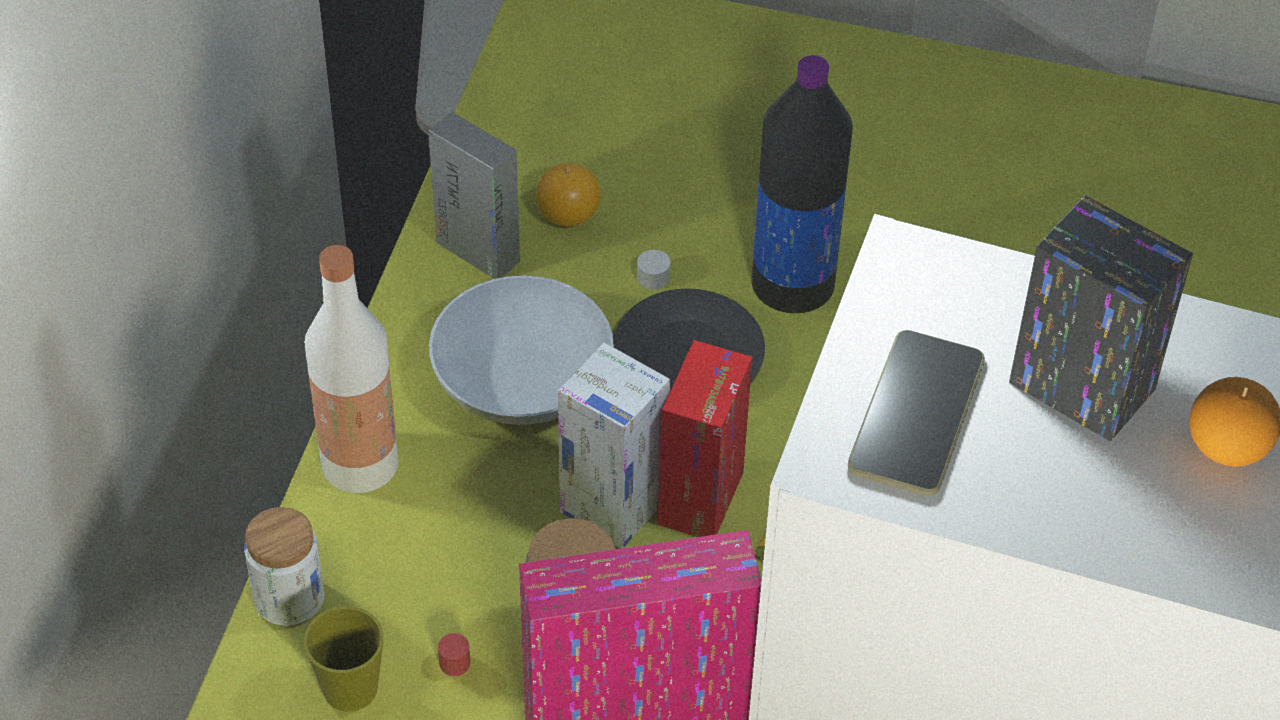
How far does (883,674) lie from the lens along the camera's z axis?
2018 mm

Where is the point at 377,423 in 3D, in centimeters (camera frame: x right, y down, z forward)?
(-24.9, 6.0, 236.3)

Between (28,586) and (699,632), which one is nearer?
(699,632)

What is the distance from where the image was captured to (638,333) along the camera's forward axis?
255.4cm

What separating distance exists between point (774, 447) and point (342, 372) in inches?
17.89

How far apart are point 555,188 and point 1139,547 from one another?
94.8cm

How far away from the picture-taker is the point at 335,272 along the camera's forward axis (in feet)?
7.274

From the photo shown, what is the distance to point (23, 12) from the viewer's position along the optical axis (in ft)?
7.366

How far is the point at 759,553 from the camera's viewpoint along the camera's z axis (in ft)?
7.805

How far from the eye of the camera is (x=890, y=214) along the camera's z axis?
2.681 metres

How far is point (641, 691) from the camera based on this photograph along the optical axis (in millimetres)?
2118

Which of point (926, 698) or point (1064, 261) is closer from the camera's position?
point (1064, 261)

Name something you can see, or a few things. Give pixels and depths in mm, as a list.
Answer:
- phone (916, 412): 1923 mm
- cylinder (653, 269): 2592 mm

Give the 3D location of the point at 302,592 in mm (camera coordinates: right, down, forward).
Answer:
(-311, 214, 2293)

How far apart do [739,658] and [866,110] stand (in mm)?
875

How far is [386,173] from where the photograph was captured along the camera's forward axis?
12.981ft

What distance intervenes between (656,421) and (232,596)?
111.6 centimetres

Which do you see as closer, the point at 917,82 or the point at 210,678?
the point at 210,678
